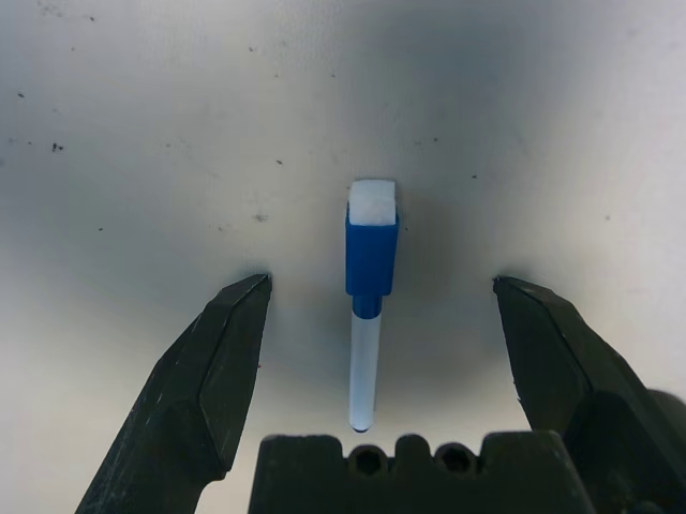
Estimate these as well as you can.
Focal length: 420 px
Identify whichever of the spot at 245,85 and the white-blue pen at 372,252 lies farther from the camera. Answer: the white-blue pen at 372,252
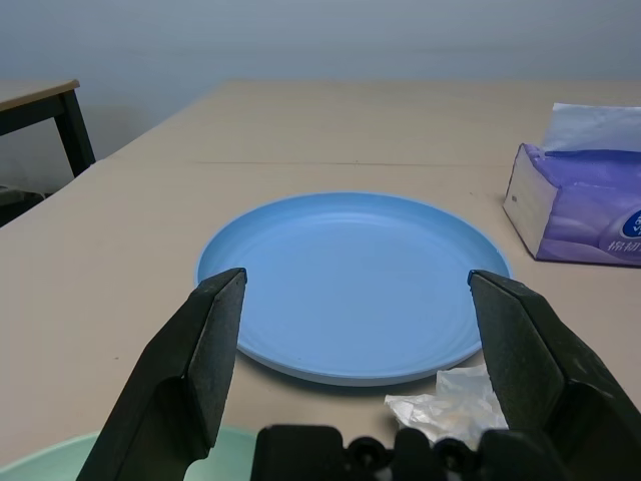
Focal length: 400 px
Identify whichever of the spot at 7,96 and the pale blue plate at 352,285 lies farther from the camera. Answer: the spot at 7,96
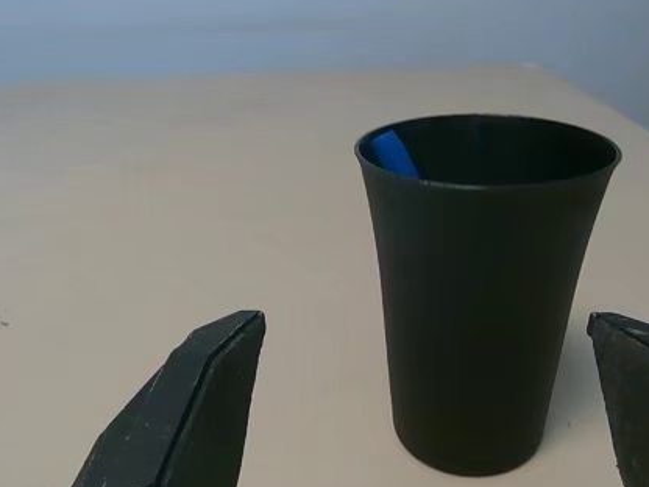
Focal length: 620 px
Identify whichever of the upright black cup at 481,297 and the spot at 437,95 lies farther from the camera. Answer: the spot at 437,95
